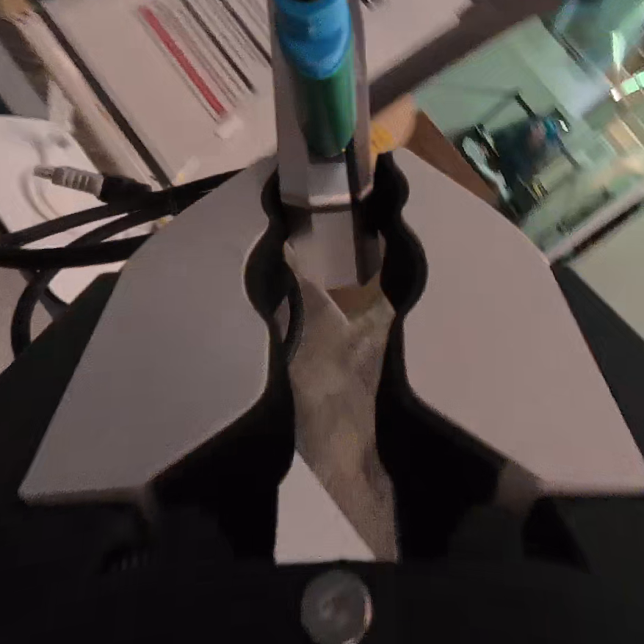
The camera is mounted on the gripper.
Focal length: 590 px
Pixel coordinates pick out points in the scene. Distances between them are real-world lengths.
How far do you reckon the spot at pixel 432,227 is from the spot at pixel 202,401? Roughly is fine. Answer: Around 2 inches.
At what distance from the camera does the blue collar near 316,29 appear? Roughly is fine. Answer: Around 3 inches.
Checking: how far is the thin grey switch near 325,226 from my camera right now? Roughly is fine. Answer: Around 4 inches.
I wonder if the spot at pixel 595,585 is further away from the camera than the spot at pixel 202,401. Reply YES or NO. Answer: NO.
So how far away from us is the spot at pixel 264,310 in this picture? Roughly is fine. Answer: Around 4 inches.
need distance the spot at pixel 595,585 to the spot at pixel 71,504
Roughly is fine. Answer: Around 2 inches.
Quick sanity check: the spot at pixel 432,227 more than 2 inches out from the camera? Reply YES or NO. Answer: YES.
